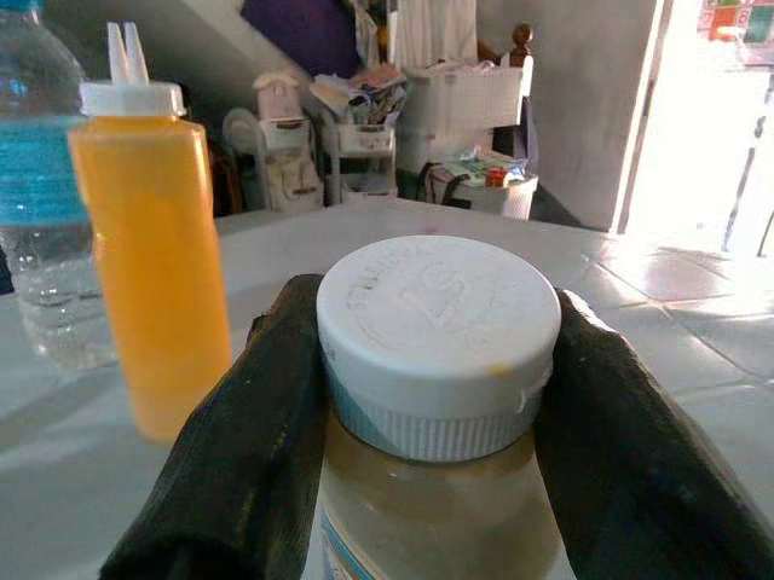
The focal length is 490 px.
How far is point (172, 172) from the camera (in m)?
0.201
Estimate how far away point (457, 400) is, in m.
0.062
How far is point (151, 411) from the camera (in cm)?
24.1
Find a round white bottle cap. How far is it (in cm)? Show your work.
Pixel: (439, 325)
Opposite edges: (323, 348), (552, 348)
Apparent size = 552 - 323 = 229 px
True size ≈ 3.2 cm
Distance = focal length * true size / apparent size = 490 * 3.2 / 229 = 6.8 cm
